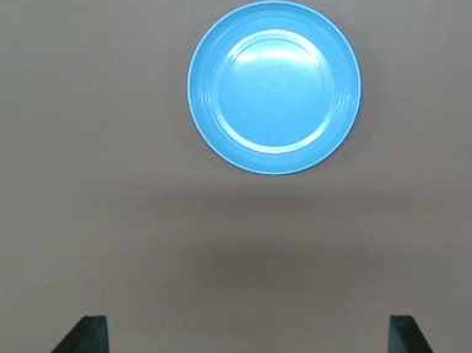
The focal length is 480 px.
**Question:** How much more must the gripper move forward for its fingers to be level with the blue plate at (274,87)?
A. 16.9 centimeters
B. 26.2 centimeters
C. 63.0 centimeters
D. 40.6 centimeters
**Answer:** D. 40.6 centimeters

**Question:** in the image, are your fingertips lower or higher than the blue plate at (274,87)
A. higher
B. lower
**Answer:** B. lower

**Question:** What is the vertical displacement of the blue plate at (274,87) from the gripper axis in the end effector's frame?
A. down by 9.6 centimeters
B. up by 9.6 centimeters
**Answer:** B. up by 9.6 centimeters

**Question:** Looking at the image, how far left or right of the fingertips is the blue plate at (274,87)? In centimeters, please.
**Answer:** right by 0.3 centimeters

